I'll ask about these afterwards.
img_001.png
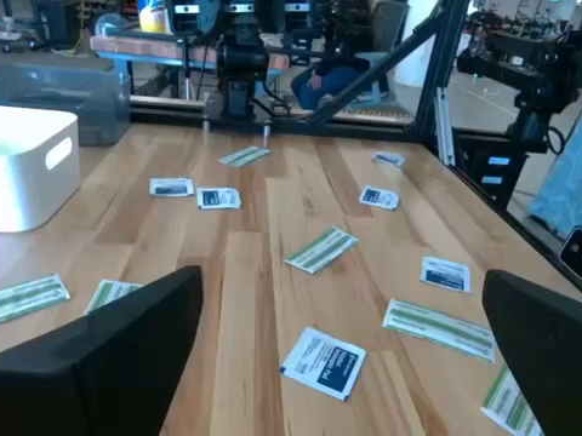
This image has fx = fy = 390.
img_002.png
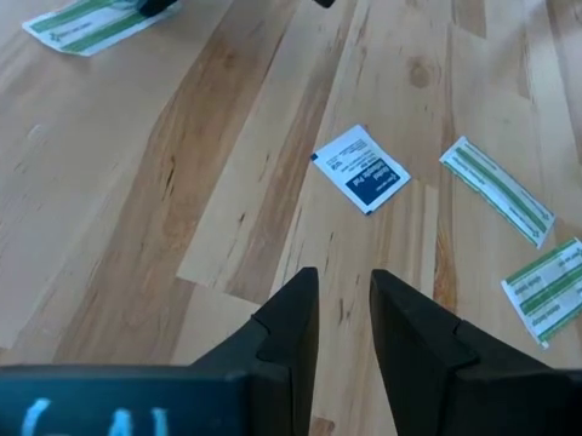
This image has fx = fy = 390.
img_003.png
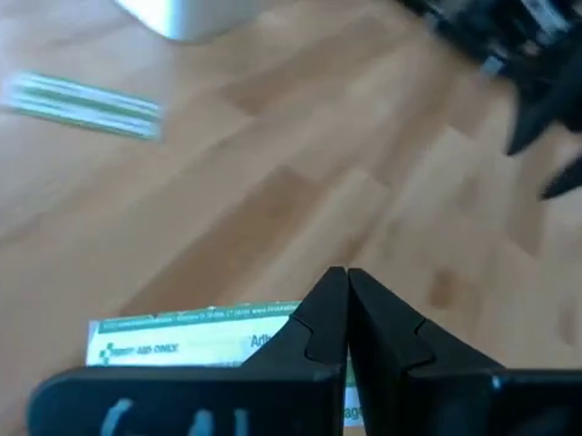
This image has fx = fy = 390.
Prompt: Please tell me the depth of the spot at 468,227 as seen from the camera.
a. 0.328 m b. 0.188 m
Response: a

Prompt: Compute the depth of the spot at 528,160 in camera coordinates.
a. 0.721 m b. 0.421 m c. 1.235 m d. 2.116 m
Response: b

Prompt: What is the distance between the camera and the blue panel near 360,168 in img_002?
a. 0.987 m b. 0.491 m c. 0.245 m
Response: c

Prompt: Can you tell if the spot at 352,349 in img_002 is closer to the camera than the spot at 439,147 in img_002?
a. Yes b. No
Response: a

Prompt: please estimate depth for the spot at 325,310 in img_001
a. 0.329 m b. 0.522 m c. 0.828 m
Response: a

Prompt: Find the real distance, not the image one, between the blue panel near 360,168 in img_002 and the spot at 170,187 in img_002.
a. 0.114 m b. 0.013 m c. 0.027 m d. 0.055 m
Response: a

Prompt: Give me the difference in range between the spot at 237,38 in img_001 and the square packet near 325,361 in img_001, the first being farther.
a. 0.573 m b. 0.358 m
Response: b

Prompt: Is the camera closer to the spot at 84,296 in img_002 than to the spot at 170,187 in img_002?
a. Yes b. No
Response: a

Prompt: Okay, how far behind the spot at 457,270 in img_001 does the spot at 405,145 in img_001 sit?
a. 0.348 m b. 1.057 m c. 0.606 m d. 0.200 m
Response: a

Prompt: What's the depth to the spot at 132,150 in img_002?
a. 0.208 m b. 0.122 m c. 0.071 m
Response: a

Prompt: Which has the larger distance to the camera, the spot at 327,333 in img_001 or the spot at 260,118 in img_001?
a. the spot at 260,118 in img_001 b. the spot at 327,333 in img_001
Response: a

